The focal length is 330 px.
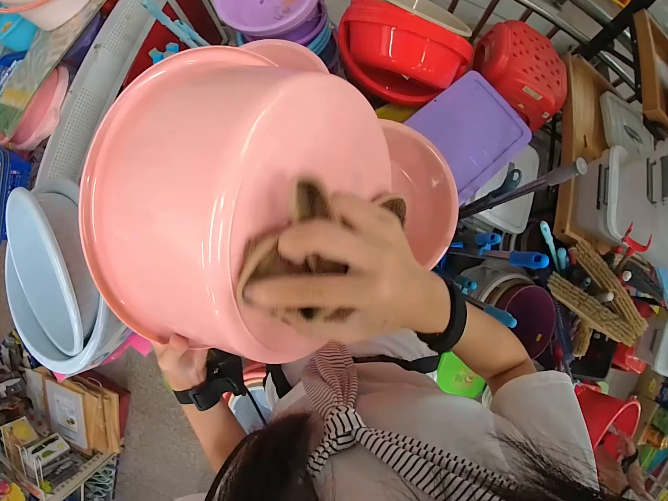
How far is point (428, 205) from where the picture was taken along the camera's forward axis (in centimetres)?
65.5

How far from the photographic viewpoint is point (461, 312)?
27.1 cm

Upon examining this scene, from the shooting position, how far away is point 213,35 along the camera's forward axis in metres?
1.19

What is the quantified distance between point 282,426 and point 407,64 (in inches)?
33.76

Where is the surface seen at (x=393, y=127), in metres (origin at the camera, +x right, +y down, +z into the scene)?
(0.134, -0.253, 0.653)

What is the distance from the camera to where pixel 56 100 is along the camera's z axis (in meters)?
0.58

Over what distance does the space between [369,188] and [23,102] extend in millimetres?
982

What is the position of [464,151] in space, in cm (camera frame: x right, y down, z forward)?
(36.7, -26.0, 82.7)

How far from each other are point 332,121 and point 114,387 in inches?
64.12

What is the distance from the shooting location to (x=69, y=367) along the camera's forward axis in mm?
454

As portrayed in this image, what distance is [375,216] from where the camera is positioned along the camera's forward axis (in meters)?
0.22

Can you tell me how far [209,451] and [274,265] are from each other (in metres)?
0.33

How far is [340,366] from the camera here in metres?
0.39

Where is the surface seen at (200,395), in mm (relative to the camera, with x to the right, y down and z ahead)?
(-151, 176, 343)

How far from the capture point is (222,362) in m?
0.38

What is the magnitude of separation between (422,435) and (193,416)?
11.06 inches

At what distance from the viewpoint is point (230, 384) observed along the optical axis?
0.35 meters
